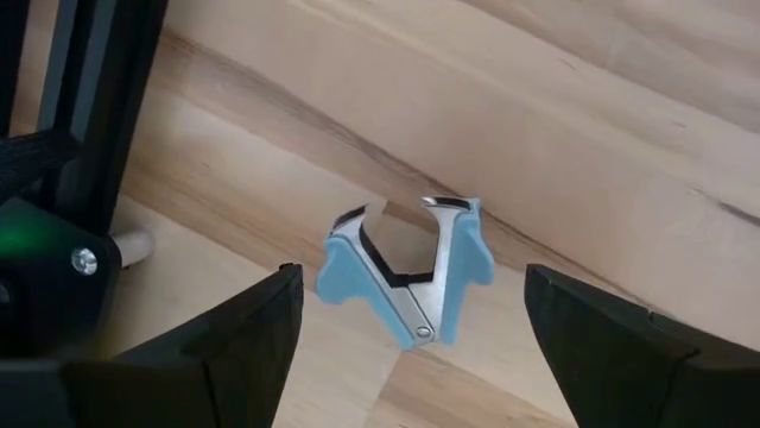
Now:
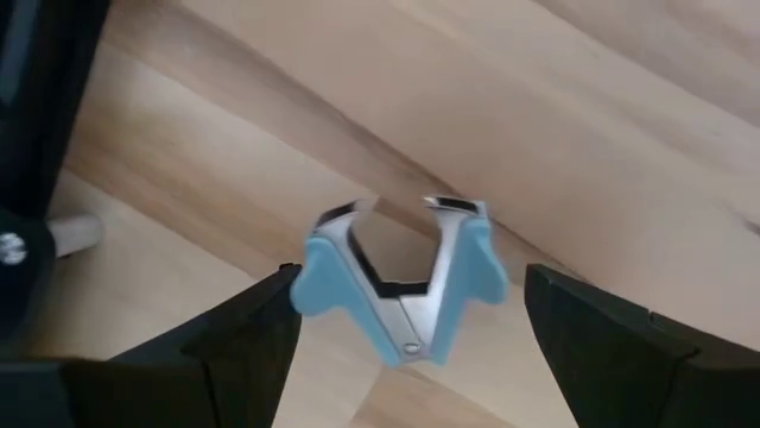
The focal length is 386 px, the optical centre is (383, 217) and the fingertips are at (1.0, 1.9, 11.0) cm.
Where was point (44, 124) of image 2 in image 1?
[105, 156]
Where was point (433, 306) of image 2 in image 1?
[438, 292]
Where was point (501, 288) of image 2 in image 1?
[491, 271]
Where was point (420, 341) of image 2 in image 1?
[430, 325]
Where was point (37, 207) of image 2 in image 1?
[102, 225]
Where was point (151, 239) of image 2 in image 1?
[195, 249]
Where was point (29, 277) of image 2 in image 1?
[101, 286]
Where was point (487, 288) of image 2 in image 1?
[480, 272]
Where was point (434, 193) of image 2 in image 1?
[433, 193]
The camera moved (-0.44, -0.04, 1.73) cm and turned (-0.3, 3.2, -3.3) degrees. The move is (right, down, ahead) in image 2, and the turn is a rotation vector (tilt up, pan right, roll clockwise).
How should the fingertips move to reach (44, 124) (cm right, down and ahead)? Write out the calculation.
In image 1: (105, 156)
Lens distortion: small
With the camera's turn undone = (105, 156) rotated by (0.3, -3.2, 3.3) degrees = (75, 134)
Parallax in x = 75 − 44 = 31 px
Pixels from centre = 75 − 383 = -308 px
Depth = (focal length × move right − pixels from centre × move ahead) ÷ parallax = (386 × (-0.44) − (-308) × 1.73) ÷ 31 = (-169.84 − (-532.84)) ÷ 31 = 363 ÷ 31 = 11.7 cm
Right of the camera = (x − centre x) × depth ÷ focal length = (44 − 383) × 11.7 ÷ 386 = -10.3 cm
Down from the camera = (y − centre y) × depth ÷ focal length = (124 − 217) × 11.7 ÷ 386 = -2.8 cm
Offset = (right, down, depth) − fingertips = (-10.3, -2.8, 11.7) − (1.0, 1.9, 11.0) = (-11.3, -4.7, 0.7) cm
If I closed now, would that point be between the fingertips? no
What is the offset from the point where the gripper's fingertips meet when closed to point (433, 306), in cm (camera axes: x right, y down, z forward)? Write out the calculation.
In image 1: (438, 292)
Lens distortion: small
With the camera's turn undone = (438, 292) rotated by (0.3, -3.2, 3.3) degrees = (412, 292)
Parallax in x = 412 − 433 = -21 px
Pixels from centre = 412 − 383 = 29 px
Depth = (focal length × move right − pixels from centre × move ahead) ÷ parallax = (386 × (-0.44) − 29 × 1.73) ÷ (-21) = (-169.84 − 50.17) ÷ (-21) = -220.01 ÷ (-21) = 10.5 cm
Right of the camera = (x − centre x) × depth ÷ focal length = (433 − 383) × 10.5 ÷ 386 = 1.4 cm
Down from the camera = (y − centre y) × depth ÷ focal length = (306 − 217) × 10.5 ÷ 386 = 2.4 cm
Offset = (right, down, depth) − fingertips = (1.4, 2.4, 10.5) − (1.0, 1.9, 11.0) = (0.4, 0.5, -0.5) cm
If I closed now, would that point be between the fingertips? yes
